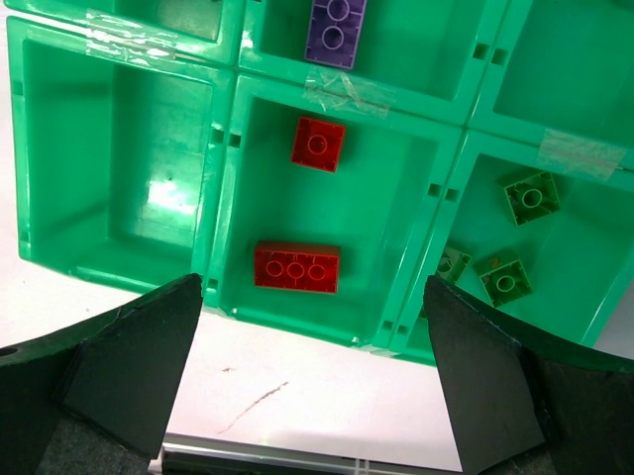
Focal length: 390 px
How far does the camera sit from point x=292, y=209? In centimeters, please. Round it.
30
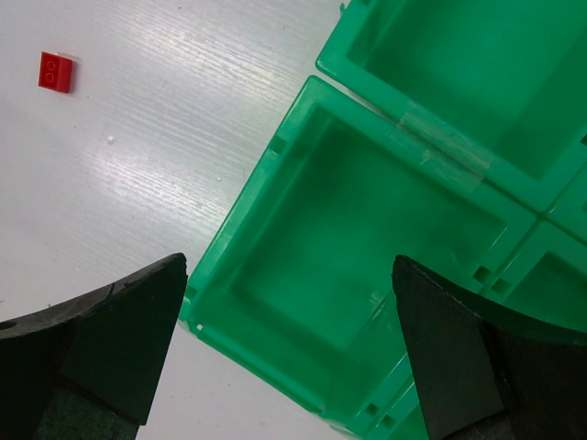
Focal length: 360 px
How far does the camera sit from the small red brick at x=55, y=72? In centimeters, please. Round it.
25
